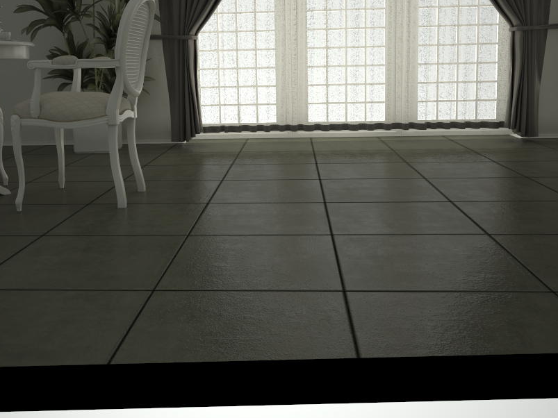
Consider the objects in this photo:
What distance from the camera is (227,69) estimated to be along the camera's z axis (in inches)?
208

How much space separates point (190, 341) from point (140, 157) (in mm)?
3282

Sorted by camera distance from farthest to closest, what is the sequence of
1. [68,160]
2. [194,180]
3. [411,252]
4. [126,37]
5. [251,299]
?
[68,160]
[194,180]
[126,37]
[411,252]
[251,299]

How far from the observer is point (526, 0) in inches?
192

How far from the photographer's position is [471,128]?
565 centimetres

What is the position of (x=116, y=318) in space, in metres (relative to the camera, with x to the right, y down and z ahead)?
(-0.45, 0.30, 1.72)

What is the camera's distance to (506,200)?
3.07 m

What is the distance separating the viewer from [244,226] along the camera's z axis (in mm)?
2649

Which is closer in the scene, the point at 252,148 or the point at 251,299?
the point at 251,299

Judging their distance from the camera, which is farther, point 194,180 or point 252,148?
point 252,148

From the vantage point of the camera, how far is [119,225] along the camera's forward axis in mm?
2696

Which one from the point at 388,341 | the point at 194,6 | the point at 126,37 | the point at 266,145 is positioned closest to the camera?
the point at 388,341

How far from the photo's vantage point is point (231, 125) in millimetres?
5390

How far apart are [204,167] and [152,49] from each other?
1.73m

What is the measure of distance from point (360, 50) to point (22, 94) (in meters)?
3.07

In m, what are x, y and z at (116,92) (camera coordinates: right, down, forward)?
(-0.79, -0.56, 2.90)

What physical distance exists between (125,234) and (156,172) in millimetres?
1492

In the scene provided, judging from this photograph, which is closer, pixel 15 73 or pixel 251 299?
pixel 251 299

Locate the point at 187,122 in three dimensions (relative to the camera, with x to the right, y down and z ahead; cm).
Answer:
(-77, -72, 509)

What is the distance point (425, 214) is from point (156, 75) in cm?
332

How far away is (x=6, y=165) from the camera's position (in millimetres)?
4374

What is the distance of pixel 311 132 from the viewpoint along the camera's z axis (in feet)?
18.6

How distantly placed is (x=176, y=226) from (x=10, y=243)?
2.21 ft
